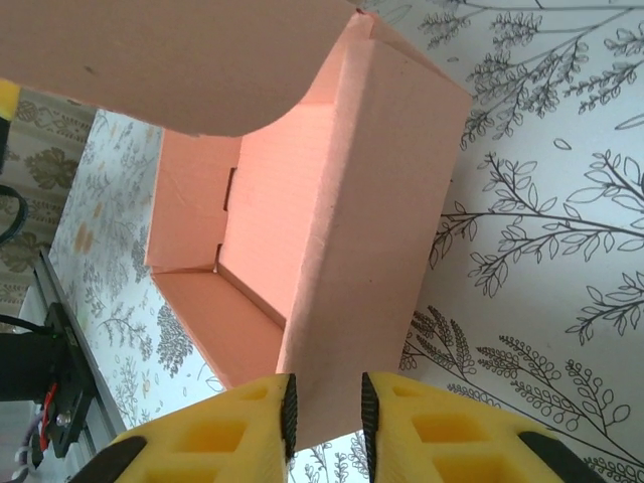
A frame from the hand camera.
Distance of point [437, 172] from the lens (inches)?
I'd estimate 4.3 in.
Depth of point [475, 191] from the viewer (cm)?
About 13.3 cm from the camera.
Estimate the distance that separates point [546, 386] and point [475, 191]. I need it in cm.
The distance is about 6.3 cm.
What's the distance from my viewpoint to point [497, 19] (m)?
I'd say 0.142 m.
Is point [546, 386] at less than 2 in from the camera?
nope
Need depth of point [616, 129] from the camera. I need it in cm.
Around 10.8 cm.
